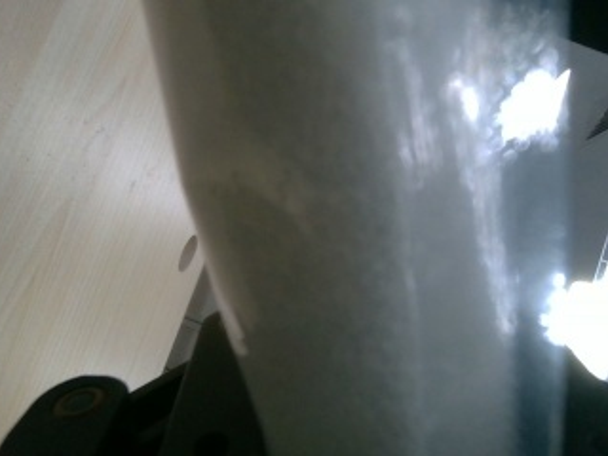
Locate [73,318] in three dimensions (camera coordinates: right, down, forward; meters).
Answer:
(-0.186, 0.073, 0.336)

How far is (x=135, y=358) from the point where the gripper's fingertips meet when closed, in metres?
0.487

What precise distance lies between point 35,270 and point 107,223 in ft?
0.250

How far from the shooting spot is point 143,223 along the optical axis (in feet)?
1.317

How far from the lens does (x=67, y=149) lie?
25.9cm

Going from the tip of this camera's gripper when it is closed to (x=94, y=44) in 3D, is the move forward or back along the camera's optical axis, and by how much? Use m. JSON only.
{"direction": "forward", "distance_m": 0.137}

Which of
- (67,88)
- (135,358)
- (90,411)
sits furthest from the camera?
(135,358)

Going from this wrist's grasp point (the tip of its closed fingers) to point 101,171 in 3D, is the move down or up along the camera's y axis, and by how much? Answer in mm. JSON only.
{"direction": "up", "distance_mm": 47}

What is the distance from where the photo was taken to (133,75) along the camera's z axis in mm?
300

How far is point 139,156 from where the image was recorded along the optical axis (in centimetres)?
35.1

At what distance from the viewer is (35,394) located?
0.320 meters

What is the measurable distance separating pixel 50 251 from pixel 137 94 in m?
0.131

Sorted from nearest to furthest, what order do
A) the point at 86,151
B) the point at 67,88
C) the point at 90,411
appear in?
the point at 90,411 → the point at 67,88 → the point at 86,151

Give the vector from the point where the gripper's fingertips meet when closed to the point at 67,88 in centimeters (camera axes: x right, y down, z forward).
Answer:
(-14.8, -8.7, 12.8)

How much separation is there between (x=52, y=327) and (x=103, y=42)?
0.678ft

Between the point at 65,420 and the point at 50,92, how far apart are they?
0.743ft

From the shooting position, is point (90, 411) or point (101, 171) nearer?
point (90, 411)

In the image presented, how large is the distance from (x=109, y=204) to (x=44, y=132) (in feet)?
0.329

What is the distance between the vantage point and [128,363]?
19.48 inches

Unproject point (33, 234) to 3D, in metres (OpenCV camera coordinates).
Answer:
(-0.166, 0.004, 0.255)

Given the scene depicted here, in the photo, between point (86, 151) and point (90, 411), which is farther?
point (86, 151)

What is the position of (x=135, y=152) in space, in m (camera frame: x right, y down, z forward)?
(-0.138, -0.062, 0.343)

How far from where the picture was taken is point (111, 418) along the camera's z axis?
5.8 cm

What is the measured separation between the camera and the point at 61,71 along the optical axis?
232 millimetres

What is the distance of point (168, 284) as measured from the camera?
538 mm

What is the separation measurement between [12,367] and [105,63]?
21.2cm
